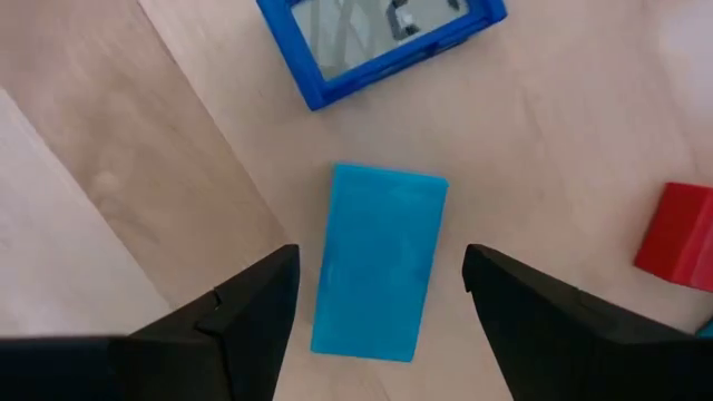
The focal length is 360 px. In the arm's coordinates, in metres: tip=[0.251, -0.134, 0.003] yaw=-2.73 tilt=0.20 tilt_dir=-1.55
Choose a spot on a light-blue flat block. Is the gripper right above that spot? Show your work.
Light-blue flat block: pixel (379, 264)
Going straight down, the gripper lands at: (388, 257)
Error right in the picture ≈ -0.003 m
Error up in the picture ≈ -0.002 m
Picture right, in the arm's axes = (cos(yaw), sin(yaw)) = (cos(-2.73), sin(-2.73)) = (-0.916, -0.400)
Picture up, in the arm's axes = (-sin(yaw), cos(yaw)) = (0.400, -0.916)
Move = error right · picture right + error up · picture up = -0.003 · (-0.916, -0.400) + (-0.002) · (0.400, -0.916) = (0.002, 0.003) m
Target = tip + move = (0.251, -0.134) + (0.002, 0.003) = (0.253, -0.131) m
Distance to move = √(0.002² + 0.003²) = 0.004 m
Lined up (within 0.02 m)? 0.004 < 0.02, so yes
